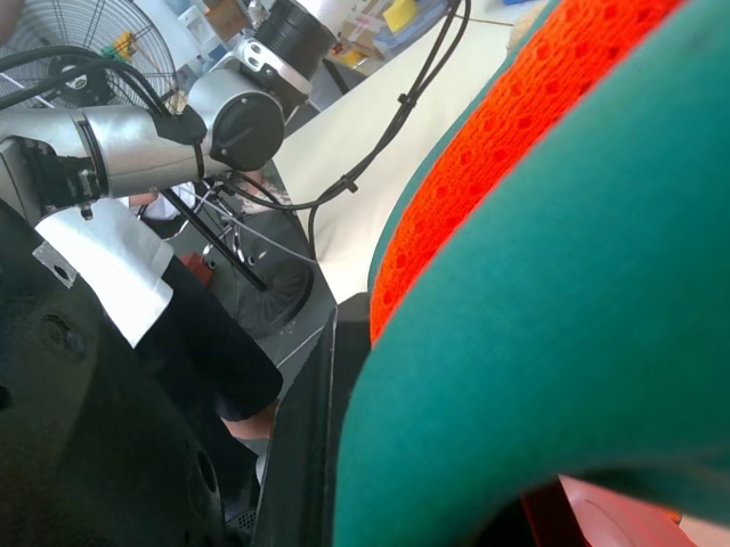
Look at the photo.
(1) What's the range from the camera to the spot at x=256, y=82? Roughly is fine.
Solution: about 36cm
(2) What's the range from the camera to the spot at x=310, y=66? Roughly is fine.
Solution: about 37cm
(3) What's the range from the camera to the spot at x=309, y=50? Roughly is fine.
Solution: about 36cm
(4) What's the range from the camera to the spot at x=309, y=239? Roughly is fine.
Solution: about 51cm
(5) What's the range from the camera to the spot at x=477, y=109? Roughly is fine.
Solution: about 7cm
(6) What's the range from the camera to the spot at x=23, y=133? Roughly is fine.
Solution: about 29cm
